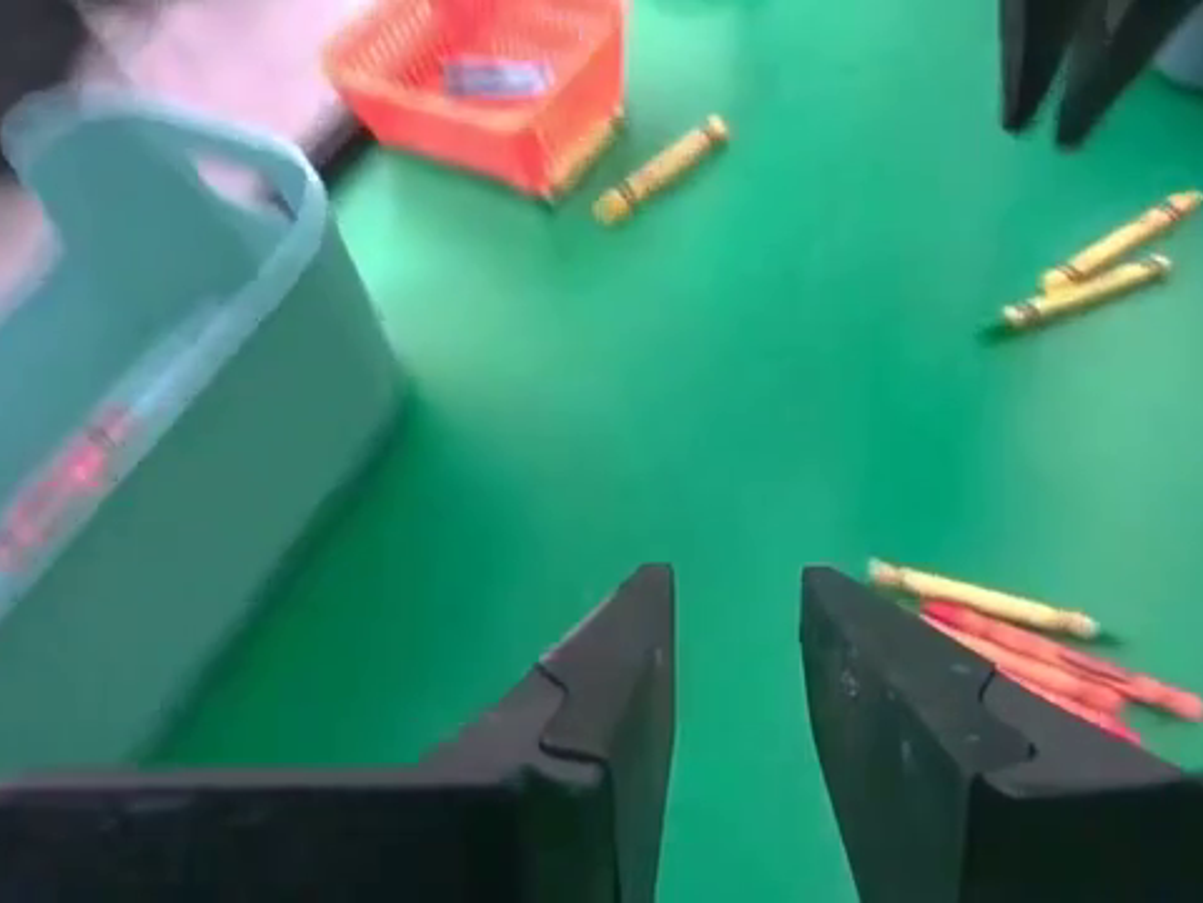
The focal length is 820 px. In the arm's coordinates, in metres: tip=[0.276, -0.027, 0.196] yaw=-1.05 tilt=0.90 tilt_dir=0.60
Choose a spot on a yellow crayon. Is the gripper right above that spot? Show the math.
Yellow crayon: pixel (1179, 204)
Spot straight below the gripper: (763, 812)
Error right in the picture ≈ 0.210 m
Error up in the picture ≈ 0.253 m
Picture right, in the arm's axes = (cos(yaw), sin(yaw)) = (cos(-1.05), sin(-1.05)) = (0.498, -0.867)
Picture up, in the arm's axes = (-sin(yaw), cos(yaw)) = (0.867, 0.498)
Move = error right * picture right + error up * picture up = 0.210 * (0.498, -0.867) + 0.253 * (0.867, 0.498) = (0.324, -0.056) m
Goal = tip + move = (0.276, -0.027) + (0.324, -0.056) = (0.600, -0.083) m
Length of the move = sqrt(0.324^2 + (-0.056)^2) = 0.329 m
Lined up (within 0.02 m)? 0.329 >= 0.02, so no
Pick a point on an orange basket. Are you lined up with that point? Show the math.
Orange basket: pixel (535, 139)
Spot straight below the gripper: (763, 812)
Error right in the picture ≈ -0.096 m
Error up in the picture ≈ 0.318 m
Picture right, in the arm's axes = (cos(yaw), sin(yaw)) = (cos(-1.05), sin(-1.05)) = (0.498, -0.867)
Picture up, in the arm's axes = (-sin(yaw), cos(yaw)) = (0.867, 0.498)
Move = error right * picture right + error up * picture up = -0.096 * (0.498, -0.867) + 0.318 * (0.867, 0.498) = (0.228, 0.242) m
Goal = tip + move = (0.276, -0.027) + (0.228, 0.242) = (0.504, 0.215) m
Length of the move = sqrt(0.228^2 + 0.242^2) = 0.332 m
Lined up (within 0.02 m)? 0.332 >= 0.02, so no
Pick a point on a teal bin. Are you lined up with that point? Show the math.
Teal bin: pixel (104, 472)
Spot straight below the gripper: (763, 812)
Error right in the picture ≈ -0.194 m
Error up in the picture ≈ 0.085 m
Picture right, in the arm's axes = (cos(yaw), sin(yaw)) = (cos(-1.05), sin(-1.05)) = (0.498, -0.867)
Picture up, in the arm's axes = (-sin(yaw), cos(yaw)) = (0.867, 0.498)
Move = error right * picture right + error up * picture up = -0.194 * (0.498, -0.867) + 0.085 * (0.867, 0.498) = (-0.023, 0.211) m
Goal = tip + move = (0.276, -0.027) + (-0.023, 0.211) = (0.253, 0.184) m
Length of the move = sqrt((-0.023)^2 + 0.211^2) = 0.212 m
Lined up (within 0.02 m)? 0.212 >= 0.02, so no
